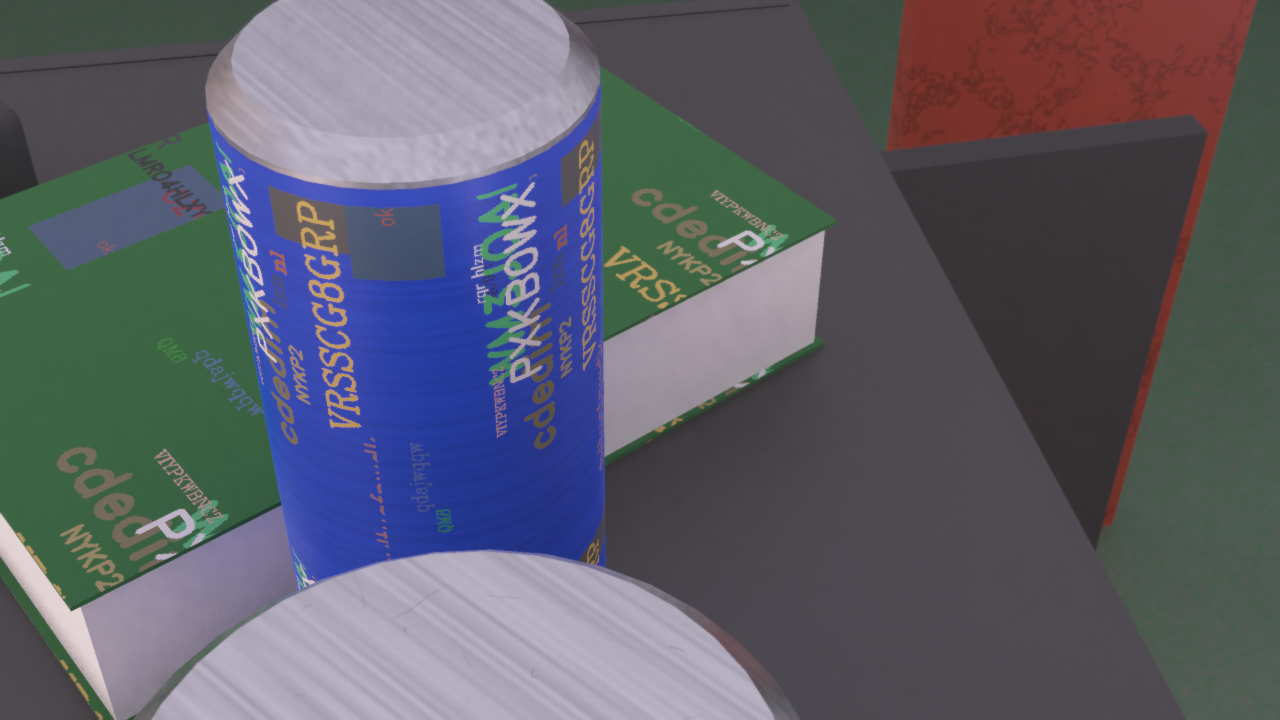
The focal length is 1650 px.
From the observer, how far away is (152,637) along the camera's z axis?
0.294 meters

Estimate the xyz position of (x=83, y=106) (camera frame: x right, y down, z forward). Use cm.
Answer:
(-15.5, -7.1, 46.1)

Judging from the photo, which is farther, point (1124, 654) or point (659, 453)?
point (659, 453)

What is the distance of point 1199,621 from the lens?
213.4 cm

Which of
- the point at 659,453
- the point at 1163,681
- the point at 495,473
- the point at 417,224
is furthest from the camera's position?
the point at 659,453

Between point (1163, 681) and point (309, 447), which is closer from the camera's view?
point (309, 447)

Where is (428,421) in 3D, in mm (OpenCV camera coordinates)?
(-29, 9, 230)

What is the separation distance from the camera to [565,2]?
3.382m

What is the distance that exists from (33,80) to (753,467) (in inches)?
9.91

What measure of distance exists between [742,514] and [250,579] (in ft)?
0.331

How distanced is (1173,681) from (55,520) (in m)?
1.963

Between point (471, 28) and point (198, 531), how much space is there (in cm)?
11.2

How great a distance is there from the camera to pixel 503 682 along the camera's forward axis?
0.170 meters

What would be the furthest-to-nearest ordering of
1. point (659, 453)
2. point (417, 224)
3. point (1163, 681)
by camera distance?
point (659, 453)
point (1163, 681)
point (417, 224)

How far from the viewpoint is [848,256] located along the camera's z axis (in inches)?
16.16

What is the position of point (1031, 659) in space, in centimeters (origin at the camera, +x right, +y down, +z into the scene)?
(7.4, 5.7, 31.4)

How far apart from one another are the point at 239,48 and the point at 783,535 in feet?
0.534

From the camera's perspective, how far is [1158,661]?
6.836ft

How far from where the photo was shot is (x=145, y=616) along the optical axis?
0.290 metres

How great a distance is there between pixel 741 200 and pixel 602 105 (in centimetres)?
5.0

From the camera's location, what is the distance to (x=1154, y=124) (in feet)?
3.113

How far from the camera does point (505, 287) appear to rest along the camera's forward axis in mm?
220
